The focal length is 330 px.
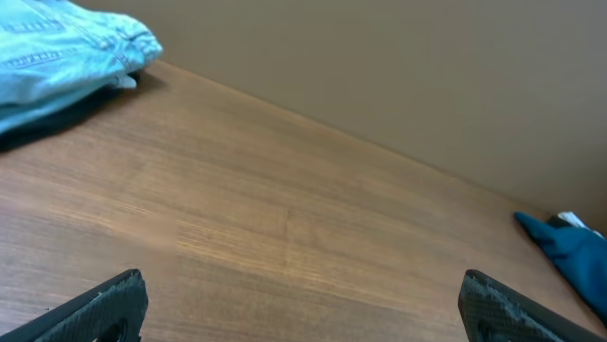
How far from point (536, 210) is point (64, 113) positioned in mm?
926

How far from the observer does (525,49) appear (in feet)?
1.822

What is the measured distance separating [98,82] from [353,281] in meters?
0.356

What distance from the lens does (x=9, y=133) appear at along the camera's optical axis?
11.30 inches

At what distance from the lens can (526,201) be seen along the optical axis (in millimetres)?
767

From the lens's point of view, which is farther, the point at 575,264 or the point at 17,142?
the point at 575,264

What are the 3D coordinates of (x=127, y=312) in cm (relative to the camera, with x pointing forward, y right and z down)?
(8.5, -4.7, 3.7)

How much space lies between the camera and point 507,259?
514mm

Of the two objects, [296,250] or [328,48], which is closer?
[296,250]

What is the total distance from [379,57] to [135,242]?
1.559 feet

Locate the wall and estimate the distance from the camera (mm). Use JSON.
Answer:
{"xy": [385, 60], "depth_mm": 565}

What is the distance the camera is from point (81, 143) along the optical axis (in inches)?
12.90

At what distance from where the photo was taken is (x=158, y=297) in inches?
9.41

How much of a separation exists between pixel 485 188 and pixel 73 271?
0.775 metres

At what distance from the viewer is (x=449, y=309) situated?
363 millimetres

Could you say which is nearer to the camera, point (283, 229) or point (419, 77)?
point (283, 229)

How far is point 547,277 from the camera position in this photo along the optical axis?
52.7 cm

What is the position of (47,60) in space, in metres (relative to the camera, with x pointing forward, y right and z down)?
(0.320, -0.254, -0.110)
